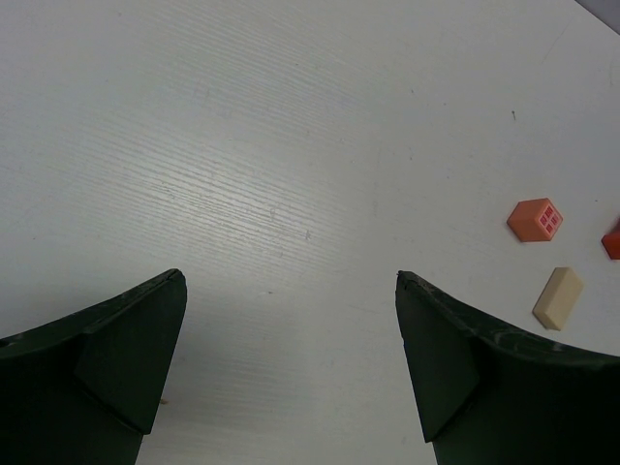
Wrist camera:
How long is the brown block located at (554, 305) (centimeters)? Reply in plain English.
6.4 centimetres or so.
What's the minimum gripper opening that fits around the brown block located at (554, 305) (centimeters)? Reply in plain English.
About 3.2 centimetres.
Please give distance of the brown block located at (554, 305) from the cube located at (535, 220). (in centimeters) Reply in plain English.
Just about 9.4 centimetres.
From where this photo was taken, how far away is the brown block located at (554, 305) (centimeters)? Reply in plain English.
37.3 centimetres.
